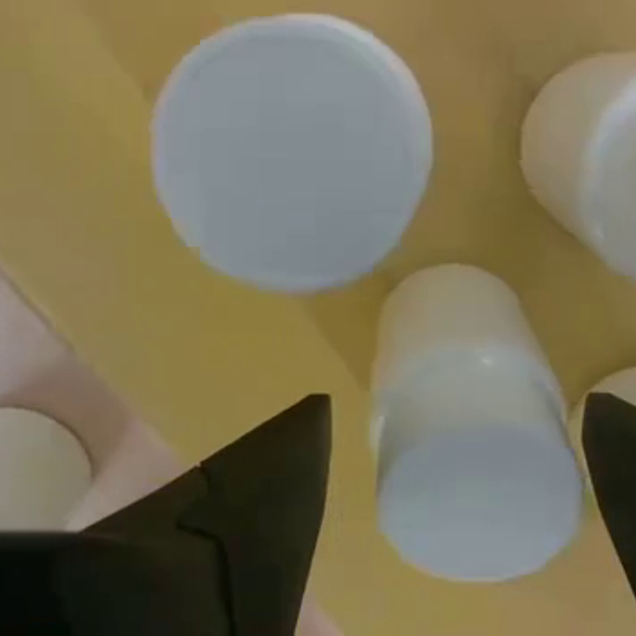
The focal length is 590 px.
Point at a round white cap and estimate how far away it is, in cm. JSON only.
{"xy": [296, 146], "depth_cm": 7.5}
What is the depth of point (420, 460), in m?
0.09
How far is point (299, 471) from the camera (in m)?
0.08
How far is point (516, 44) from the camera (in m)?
0.14
